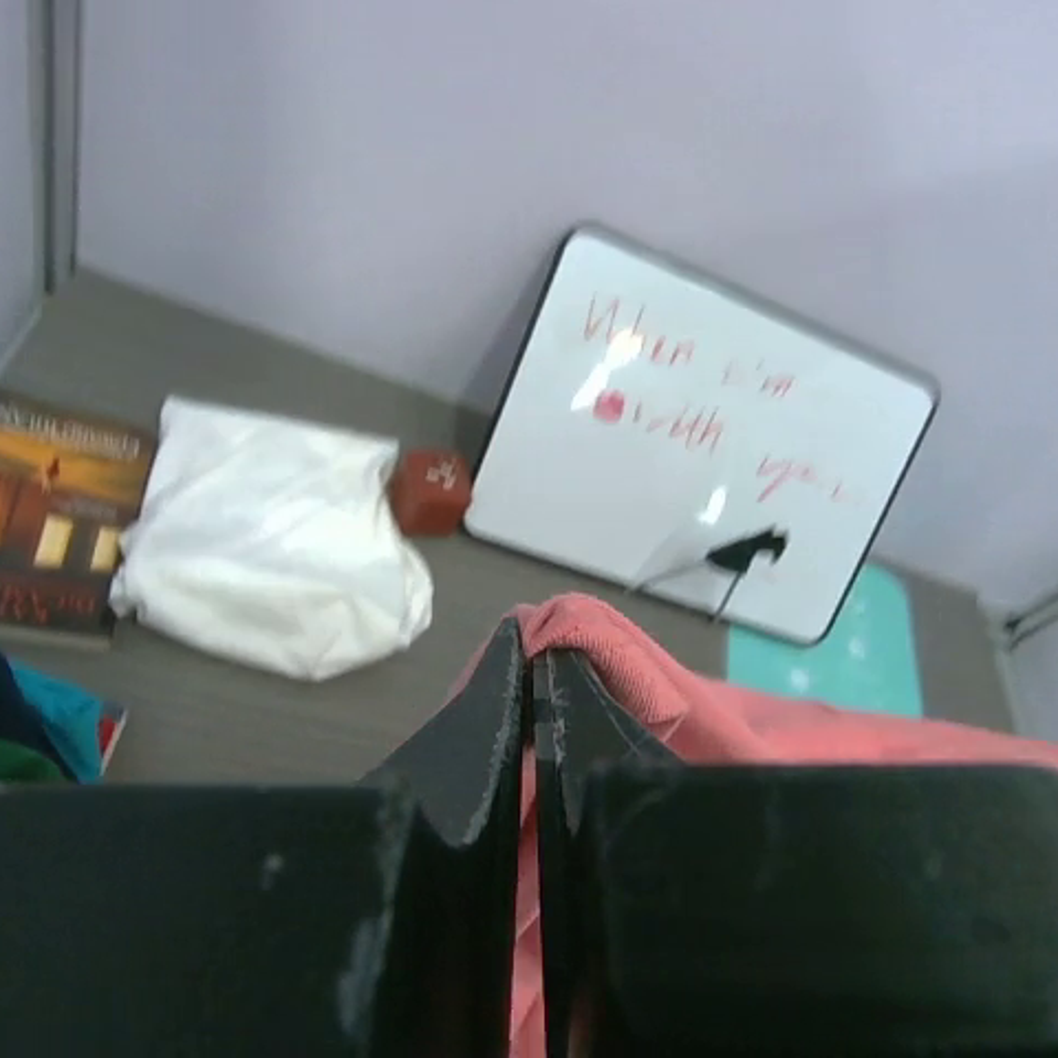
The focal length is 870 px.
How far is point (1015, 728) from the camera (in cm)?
100.5
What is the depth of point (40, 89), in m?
0.65
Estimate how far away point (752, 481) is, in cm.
84.8
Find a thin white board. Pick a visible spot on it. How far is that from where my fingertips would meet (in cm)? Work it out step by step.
Where the fingertips would meet: pixel (535, 640), depth ≈ 14.9 cm
Thin white board: pixel (682, 417), depth ≈ 81.4 cm
Ahead = object depth − fingertip depth = 81.4 − 14.9 = 66.5 cm
Right of the fingertips ≈ 12.3 cm
Down from the fingertips ≈ -12.7 cm
Straight-line distance = √(ahead² + right² + down²) = √(66.5² + 12.3² + (-12.7)²) = 68.8 cm
